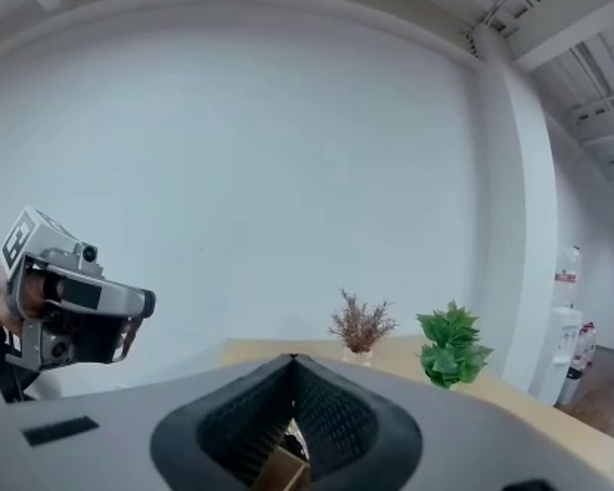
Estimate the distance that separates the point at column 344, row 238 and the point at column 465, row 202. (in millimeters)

Approx. 809mm.

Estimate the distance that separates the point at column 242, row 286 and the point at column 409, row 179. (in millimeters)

Approx. 957mm.

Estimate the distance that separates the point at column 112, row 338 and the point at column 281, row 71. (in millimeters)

Approx. 1208mm.

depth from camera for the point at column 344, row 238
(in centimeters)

Approx. 98.9cm.

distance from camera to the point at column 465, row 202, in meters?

Approx. 1.147m.

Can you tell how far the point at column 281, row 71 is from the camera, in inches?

Approx. 36.2in.

